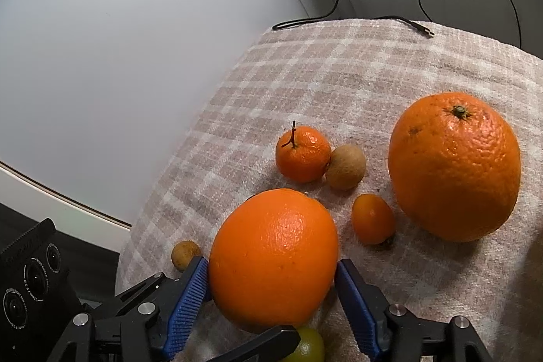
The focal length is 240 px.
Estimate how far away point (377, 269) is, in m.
0.119
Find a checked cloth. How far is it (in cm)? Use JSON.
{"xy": [403, 64], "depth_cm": 15.7}
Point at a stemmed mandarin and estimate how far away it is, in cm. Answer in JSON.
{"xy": [302, 155], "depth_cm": 14.5}
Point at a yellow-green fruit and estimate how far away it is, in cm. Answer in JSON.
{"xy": [300, 354], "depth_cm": 9.8}
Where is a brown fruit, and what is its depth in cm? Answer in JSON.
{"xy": [345, 167], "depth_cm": 13.5}
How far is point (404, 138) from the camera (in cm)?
9.1
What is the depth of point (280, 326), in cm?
9.2
